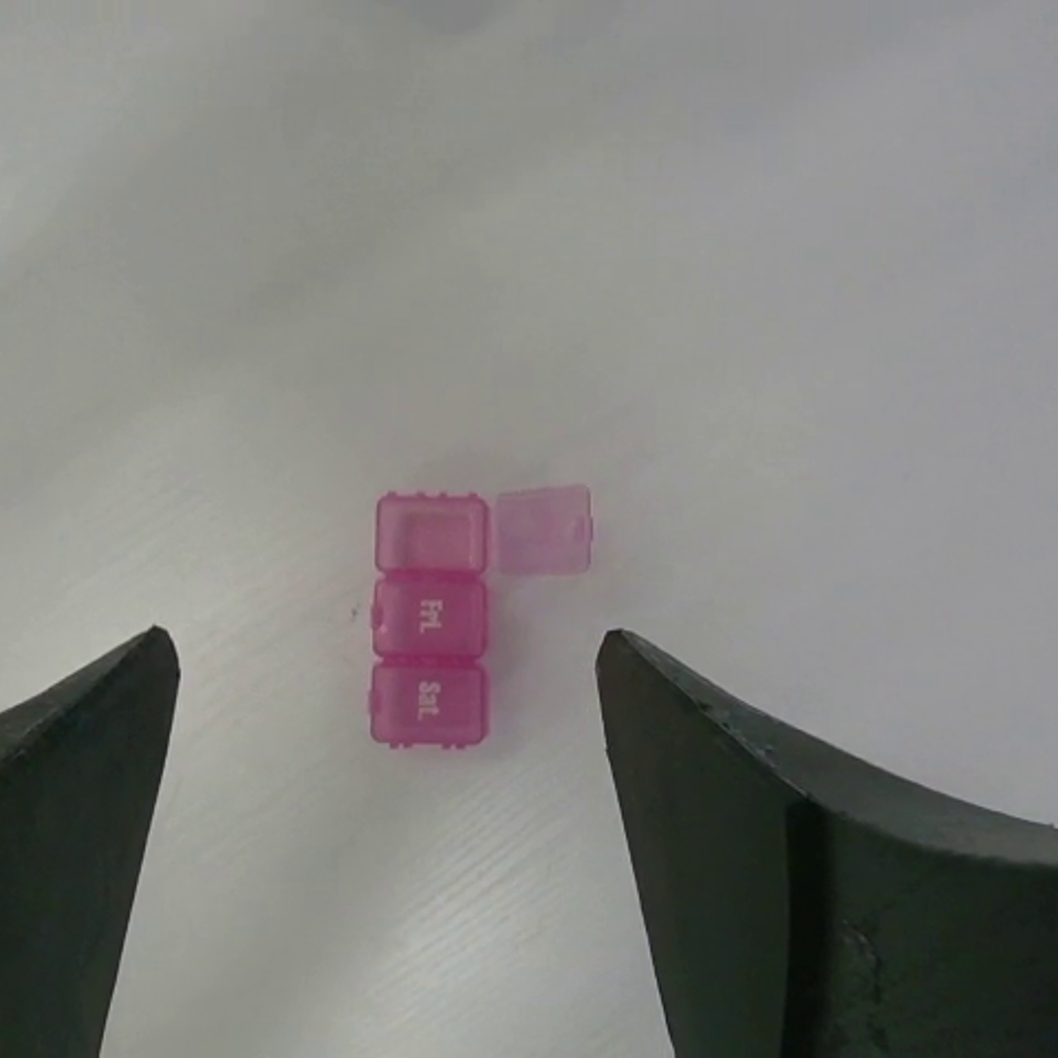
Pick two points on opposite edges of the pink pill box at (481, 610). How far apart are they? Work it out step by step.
True size ≈ 8.1 cm
Edges: (481, 499), (481, 739)
Apparent size = 739 − 499 = 240 px
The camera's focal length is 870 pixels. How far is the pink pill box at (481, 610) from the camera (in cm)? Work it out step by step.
Distance from the camera = focal length × true size / apparent size = 870 × 8.1 / 240 = 29.4 cm
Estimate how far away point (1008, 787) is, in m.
0.31
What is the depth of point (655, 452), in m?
0.32
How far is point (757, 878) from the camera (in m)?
0.08
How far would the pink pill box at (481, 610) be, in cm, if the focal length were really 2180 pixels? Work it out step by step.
Distance from the camera = focal length × true size / apparent size = 2180 × 8.1 / 240 = 73.6 cm
